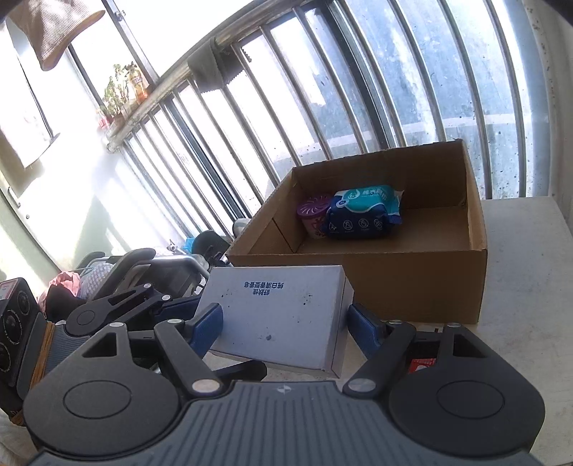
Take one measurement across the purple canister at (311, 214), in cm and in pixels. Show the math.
Real size ≈ 7.6 cm
Edge pixels: (308, 235), (315, 196)
Size in pixels = sqrt((315 - 308)^2 + (235 - 196)^2) = 40 px
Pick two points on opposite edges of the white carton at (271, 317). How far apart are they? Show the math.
Real size ≈ 4.7 cm
Edge pixels: (264, 362), (279, 266)
Size in pixels = sqrt((279 - 264)^2 + (362 - 266)^2) = 97 px
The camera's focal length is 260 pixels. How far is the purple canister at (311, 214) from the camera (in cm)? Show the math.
Distance from the camera = focal length * real size / size in pixels = 260 * 7.6 / 40 = 49.4 cm
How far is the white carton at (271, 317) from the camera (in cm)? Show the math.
Distance from the camera = focal length * real size / size in pixels = 260 * 4.7 / 97 = 12.6 cm
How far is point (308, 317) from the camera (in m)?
0.113
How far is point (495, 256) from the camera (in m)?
0.285
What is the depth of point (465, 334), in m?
0.072
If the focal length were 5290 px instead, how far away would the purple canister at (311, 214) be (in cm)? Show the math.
Distance from the camera = focal length * real size / size in pixels = 5290 * 7.6 / 40 = 1005.1 cm
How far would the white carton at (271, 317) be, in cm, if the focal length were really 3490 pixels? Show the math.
Distance from the camera = focal length * real size / size in pixels = 3490 * 4.7 / 97 = 169.1 cm
